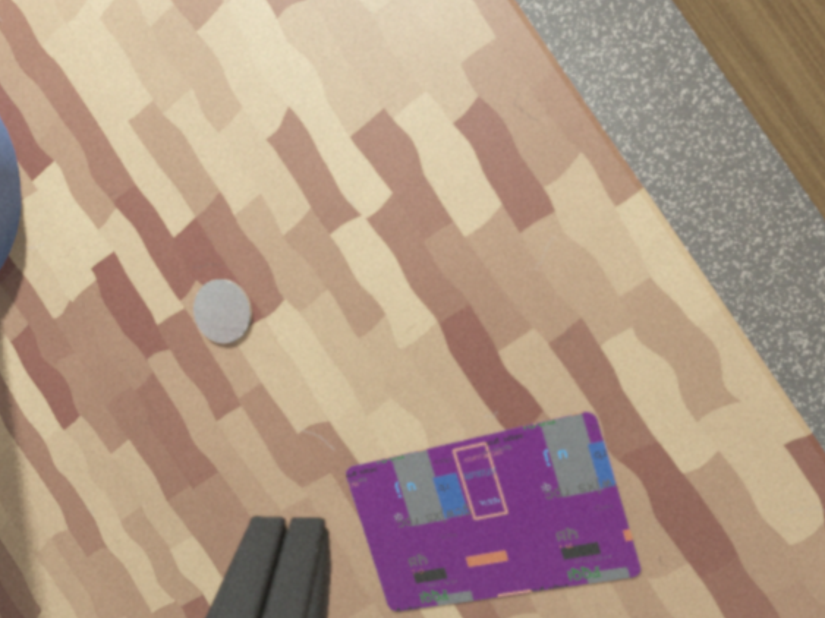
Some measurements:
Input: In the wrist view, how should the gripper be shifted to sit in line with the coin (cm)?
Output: 4.1 cm to the left / 1.6 cm up
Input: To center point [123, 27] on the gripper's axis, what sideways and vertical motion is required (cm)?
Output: 7.5 cm to the left / 10.4 cm up
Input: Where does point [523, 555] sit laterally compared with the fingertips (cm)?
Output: 6.3 cm to the right
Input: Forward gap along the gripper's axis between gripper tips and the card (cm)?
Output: About 4.5 cm
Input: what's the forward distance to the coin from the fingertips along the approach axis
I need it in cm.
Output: About 8.8 cm
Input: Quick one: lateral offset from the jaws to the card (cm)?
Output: 5.4 cm to the right
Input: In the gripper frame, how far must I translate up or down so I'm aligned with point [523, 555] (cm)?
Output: 4.7 cm down
